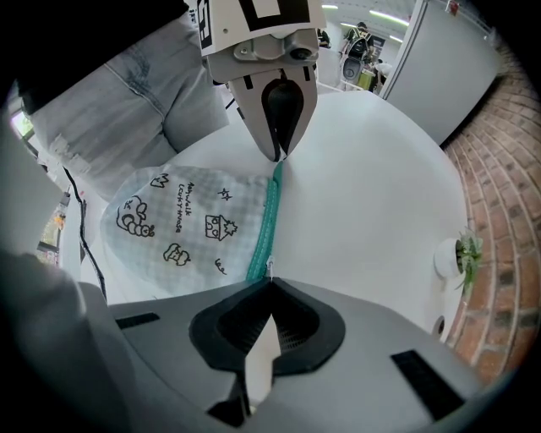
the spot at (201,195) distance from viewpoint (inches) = 4.2
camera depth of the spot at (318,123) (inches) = 8.2
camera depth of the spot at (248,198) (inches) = 4.6
